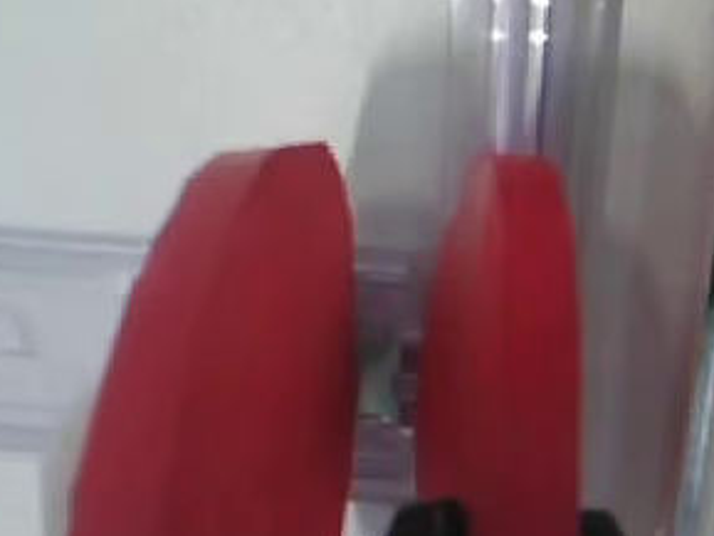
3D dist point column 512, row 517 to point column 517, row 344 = 1.3 cm
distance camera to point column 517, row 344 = 9.4 cm
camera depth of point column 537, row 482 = 9.0 cm
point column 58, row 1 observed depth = 16.7 cm
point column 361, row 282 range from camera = 17.1 cm
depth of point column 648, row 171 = 15.9 cm
